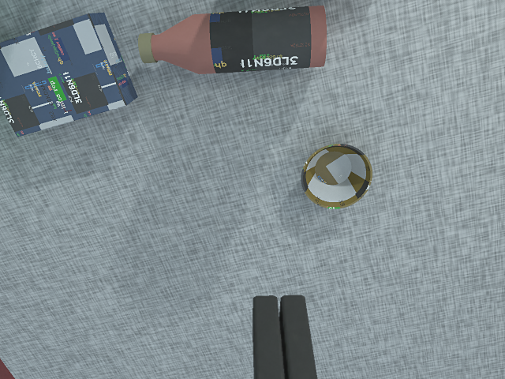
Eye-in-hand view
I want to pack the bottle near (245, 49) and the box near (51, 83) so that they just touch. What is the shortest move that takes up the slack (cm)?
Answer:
3.2
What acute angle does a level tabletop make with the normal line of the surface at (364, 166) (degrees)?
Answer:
31
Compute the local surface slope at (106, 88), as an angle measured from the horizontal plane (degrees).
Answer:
0
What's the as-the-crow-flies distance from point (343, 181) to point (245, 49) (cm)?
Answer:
21.1
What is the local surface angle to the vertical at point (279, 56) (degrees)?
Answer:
62
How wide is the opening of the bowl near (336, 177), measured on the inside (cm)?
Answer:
7.9
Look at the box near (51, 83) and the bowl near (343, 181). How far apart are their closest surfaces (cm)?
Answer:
21.0
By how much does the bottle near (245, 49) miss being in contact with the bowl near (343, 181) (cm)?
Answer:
8.7
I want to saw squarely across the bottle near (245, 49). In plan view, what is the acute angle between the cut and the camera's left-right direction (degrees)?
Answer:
82
